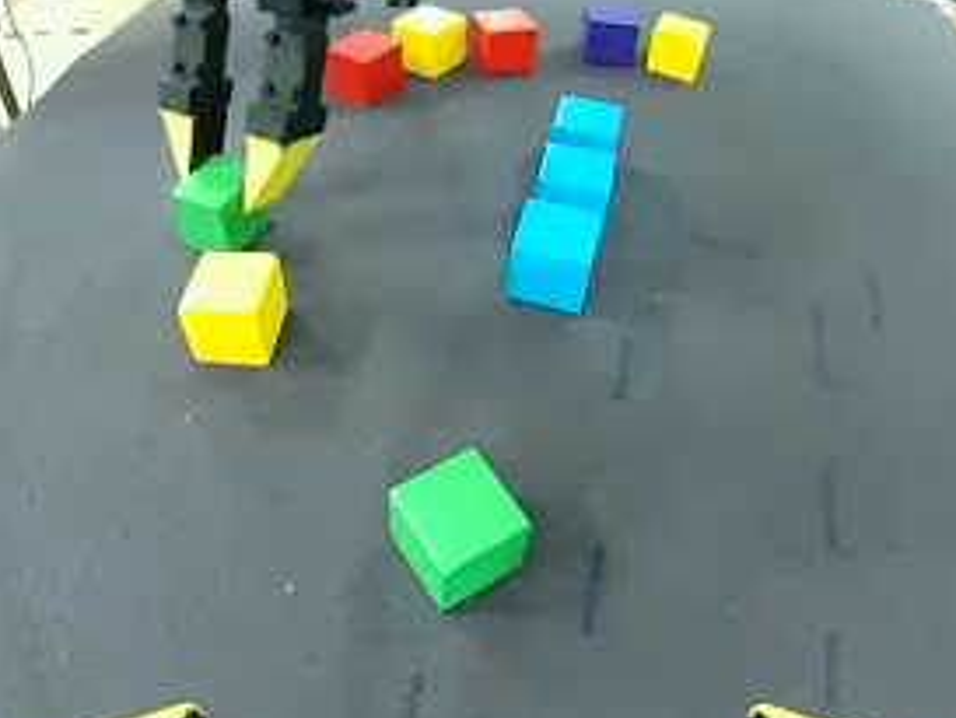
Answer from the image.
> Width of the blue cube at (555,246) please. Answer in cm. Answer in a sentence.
Measured across, the blue cube at (555,246) comes to 3.1 centimeters.
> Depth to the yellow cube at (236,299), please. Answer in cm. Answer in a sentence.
The yellow cube at (236,299) lies at roughly 24.1 centimeters from the camera.
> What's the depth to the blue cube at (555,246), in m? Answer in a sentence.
The blue cube at (555,246) lies at roughly 0.266 meters from the camera.
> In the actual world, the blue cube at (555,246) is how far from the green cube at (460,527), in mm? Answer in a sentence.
distance from the blue cube at (555,246) to the green cube at (460,527) is roughly 120 millimeters
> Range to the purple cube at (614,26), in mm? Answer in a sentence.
The distance from the camera to the purple cube at (614,26) is 376 millimeters.
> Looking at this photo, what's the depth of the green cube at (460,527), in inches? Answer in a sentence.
The green cube at (460,527) sits 8.0 inches from the camera.
